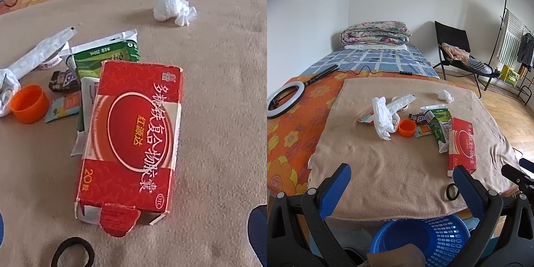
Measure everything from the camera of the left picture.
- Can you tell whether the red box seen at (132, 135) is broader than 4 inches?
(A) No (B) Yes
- A
